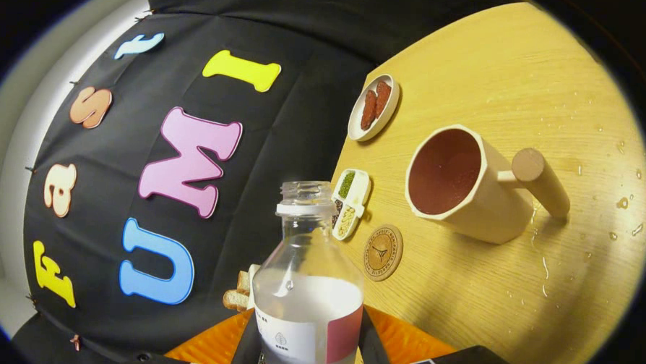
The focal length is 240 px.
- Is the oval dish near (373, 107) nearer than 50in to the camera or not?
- yes
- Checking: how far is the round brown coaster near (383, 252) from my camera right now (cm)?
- 36.5cm
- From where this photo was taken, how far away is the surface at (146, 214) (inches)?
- 24.6in
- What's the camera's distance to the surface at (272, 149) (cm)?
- 79.1cm
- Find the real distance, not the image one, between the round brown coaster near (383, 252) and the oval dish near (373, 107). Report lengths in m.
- 0.468m
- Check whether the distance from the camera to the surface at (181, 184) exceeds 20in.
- yes
